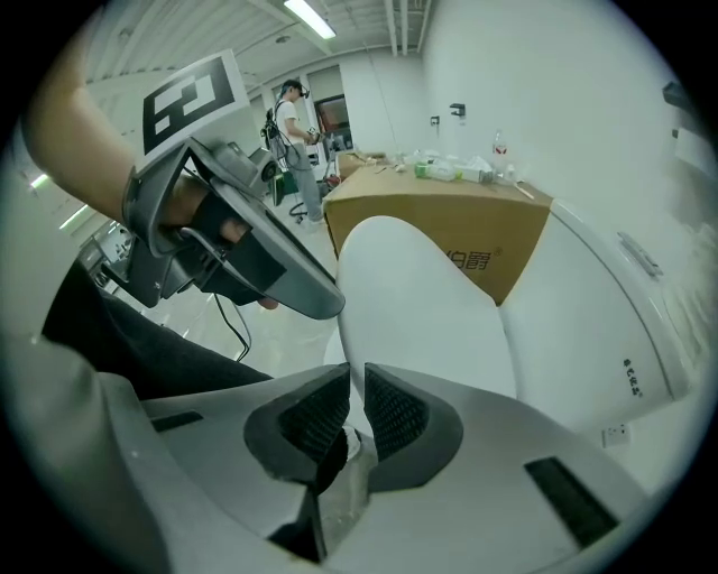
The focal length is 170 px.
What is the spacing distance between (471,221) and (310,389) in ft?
1.849

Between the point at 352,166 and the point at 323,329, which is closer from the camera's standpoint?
the point at 323,329

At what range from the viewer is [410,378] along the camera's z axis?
0.276 ft

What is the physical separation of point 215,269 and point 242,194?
6.6cm

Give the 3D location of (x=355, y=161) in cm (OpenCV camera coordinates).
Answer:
(-5.8, -187.1, 227.9)

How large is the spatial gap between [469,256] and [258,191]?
2.001 ft

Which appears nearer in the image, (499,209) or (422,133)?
(499,209)

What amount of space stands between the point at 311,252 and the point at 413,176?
1105 millimetres

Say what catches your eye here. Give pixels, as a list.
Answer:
- person [293, 135]

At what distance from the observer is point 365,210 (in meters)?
0.488

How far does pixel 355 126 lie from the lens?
102.68 inches

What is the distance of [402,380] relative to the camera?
0.082 metres

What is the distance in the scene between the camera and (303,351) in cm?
82.3

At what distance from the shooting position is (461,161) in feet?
1.857

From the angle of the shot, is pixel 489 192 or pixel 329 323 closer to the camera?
pixel 489 192

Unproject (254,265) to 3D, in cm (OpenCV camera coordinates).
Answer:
(-5.5, -1.0, 8.1)

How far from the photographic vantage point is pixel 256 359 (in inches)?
31.98

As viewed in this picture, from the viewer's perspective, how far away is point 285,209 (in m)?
2.566
